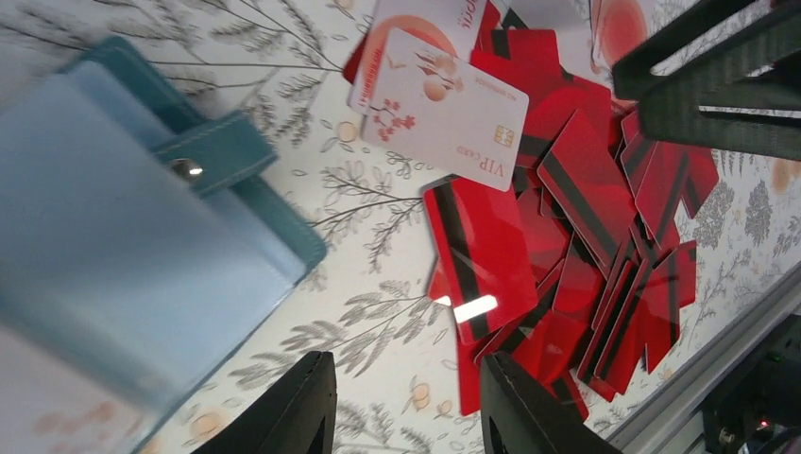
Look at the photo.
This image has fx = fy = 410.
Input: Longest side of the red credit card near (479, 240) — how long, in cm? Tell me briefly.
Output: Best guess, 8.4 centimeters.
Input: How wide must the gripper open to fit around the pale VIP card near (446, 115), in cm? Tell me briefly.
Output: 5.4 centimeters, roughly.
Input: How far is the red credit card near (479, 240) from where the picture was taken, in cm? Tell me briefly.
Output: It's 21.3 centimeters away.
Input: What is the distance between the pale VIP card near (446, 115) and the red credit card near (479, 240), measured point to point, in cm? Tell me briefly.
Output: I get 6.5 centimeters.
